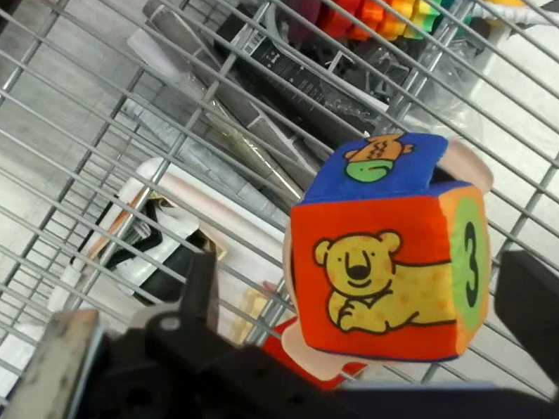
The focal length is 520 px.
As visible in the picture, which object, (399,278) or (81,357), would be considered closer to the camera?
(81,357)

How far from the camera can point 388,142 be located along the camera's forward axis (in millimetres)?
291

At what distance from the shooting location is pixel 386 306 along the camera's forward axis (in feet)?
0.802

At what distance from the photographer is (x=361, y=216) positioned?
0.249 metres

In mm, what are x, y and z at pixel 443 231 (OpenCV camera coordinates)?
(73, 10, 230)

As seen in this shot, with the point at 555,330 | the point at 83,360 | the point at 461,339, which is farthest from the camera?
the point at 461,339

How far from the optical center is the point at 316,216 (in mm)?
262

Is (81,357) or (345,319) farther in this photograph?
(345,319)

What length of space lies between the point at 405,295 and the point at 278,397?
0.537 feet

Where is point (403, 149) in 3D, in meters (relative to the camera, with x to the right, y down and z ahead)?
(0.066, -0.032, 0.276)

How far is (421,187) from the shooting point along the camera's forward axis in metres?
0.240

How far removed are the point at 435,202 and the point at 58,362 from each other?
0.578 ft

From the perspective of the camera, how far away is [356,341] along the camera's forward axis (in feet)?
0.834

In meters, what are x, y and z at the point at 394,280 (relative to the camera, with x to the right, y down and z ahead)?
(0.054, 0.033, 0.242)

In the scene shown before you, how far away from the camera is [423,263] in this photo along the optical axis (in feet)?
0.764

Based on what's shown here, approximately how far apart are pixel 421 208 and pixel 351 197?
3.5 cm

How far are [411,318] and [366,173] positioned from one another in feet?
0.248

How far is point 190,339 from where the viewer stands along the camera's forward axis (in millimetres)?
110

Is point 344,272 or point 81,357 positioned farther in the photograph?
point 344,272

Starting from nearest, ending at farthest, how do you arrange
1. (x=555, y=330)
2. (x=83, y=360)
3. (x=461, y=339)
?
(x=83, y=360)
(x=555, y=330)
(x=461, y=339)

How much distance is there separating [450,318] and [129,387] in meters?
0.161

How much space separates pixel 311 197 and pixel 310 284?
0.045m

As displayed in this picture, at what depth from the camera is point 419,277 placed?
0.768ft
